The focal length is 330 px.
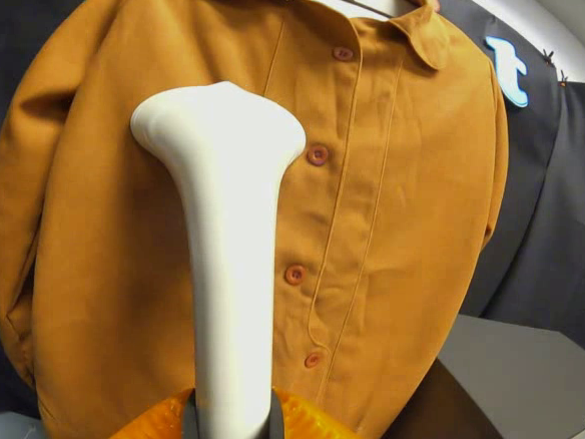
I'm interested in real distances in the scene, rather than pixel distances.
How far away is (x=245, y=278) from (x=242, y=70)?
0.178 meters

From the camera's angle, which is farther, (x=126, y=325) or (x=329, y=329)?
(x=329, y=329)

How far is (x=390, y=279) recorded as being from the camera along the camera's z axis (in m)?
0.249

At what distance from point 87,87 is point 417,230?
0.899 ft

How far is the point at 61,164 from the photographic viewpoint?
176 millimetres

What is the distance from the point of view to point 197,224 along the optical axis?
0.125 meters

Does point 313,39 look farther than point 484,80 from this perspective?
No

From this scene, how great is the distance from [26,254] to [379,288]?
277 mm

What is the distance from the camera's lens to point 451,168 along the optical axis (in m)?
0.256

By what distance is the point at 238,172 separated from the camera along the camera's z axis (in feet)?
0.437

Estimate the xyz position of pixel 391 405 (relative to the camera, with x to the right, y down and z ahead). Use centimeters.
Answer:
(10.2, 19.5, 25.3)

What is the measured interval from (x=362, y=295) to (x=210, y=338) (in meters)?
0.160

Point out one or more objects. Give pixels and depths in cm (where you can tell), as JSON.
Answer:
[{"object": "grey table", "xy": [519, 378]}, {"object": "mustard-brown buttoned shirt", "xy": [389, 208], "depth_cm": 24.5}, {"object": "white garment steamer", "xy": [224, 208], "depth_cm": 12.6}]

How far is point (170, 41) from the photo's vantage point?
19.3 centimetres

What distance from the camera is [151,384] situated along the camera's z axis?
0.688ft

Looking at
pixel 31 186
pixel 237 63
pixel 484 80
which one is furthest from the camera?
pixel 484 80

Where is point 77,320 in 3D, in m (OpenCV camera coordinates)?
(-0.151, 0.080, 0.186)

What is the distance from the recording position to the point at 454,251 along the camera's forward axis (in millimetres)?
260
